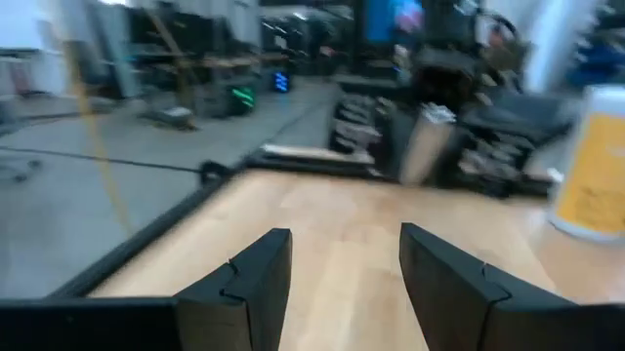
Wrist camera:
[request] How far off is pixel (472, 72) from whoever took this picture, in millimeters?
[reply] About 284 millimeters from the camera.
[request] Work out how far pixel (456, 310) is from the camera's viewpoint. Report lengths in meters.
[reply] Pixel (456, 310) sits about 0.071 meters away.
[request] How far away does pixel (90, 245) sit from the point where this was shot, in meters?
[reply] The depth is 1.889 meters.
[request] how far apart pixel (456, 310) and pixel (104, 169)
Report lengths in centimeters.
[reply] The distance is about 351.0 centimeters.
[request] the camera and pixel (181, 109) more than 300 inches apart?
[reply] No.
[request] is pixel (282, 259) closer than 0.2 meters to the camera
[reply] Yes.
